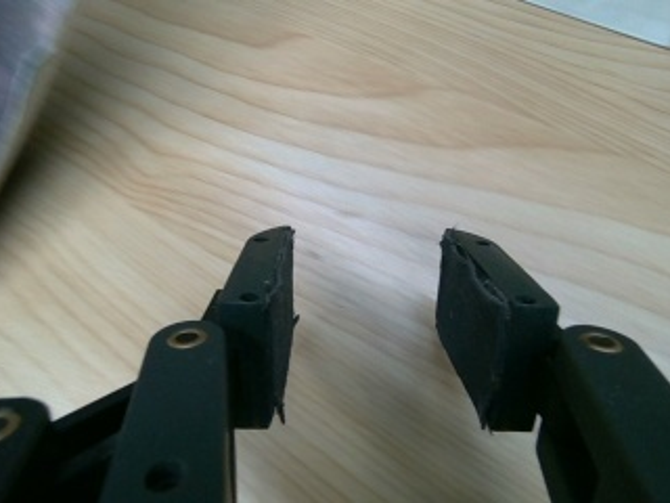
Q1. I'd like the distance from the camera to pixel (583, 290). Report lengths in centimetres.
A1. Somewhere near 11.5 centimetres.

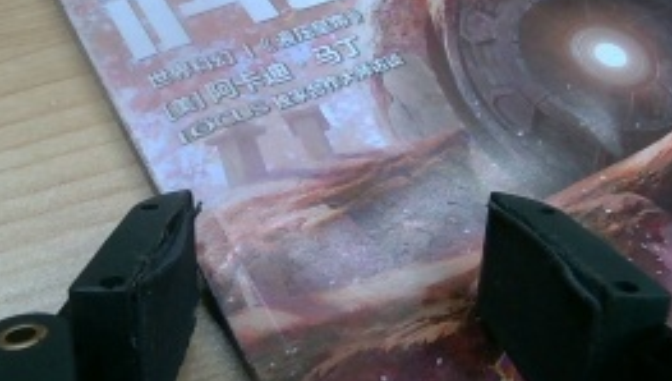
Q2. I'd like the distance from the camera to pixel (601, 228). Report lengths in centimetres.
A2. Somewhere near 11.1 centimetres.

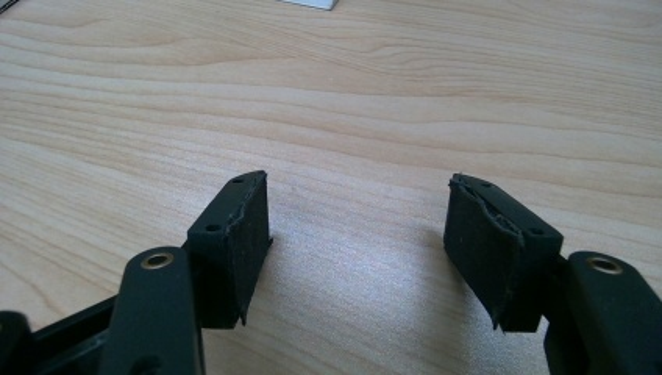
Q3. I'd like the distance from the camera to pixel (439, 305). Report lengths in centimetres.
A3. Somewhere near 9.6 centimetres.

